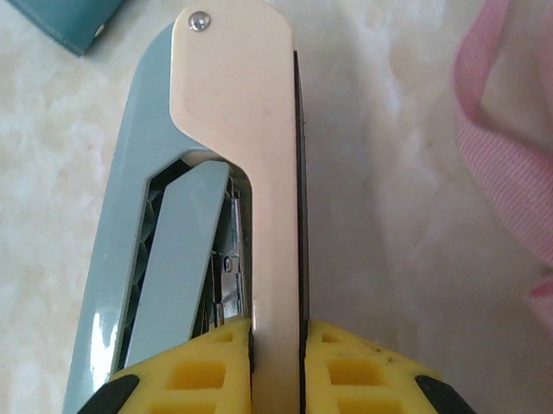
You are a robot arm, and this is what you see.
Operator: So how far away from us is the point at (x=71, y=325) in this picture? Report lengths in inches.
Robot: 5.6 in
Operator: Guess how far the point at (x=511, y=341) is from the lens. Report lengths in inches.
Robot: 3.9 in
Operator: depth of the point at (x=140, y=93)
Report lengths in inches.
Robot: 3.9 in
